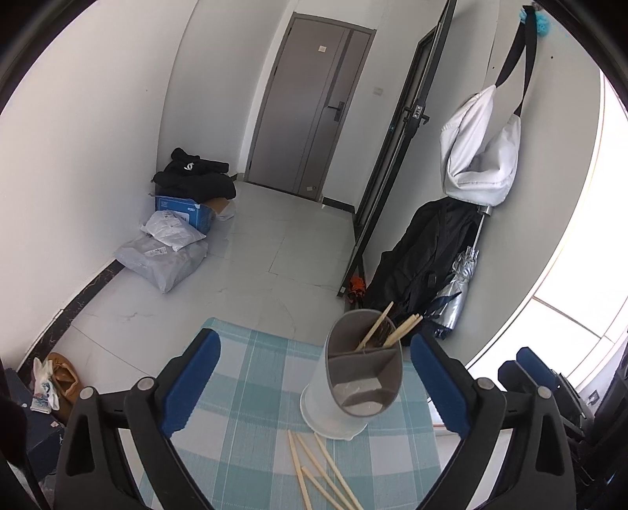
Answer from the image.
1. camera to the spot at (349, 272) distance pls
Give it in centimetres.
118.9 cm
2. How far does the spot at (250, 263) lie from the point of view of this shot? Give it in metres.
1.297 m
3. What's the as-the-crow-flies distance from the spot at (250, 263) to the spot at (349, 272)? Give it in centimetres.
53.5 cm
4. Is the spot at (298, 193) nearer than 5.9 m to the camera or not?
Yes
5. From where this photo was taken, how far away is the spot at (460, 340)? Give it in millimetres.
463 mm
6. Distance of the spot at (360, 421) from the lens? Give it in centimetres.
24.6 cm
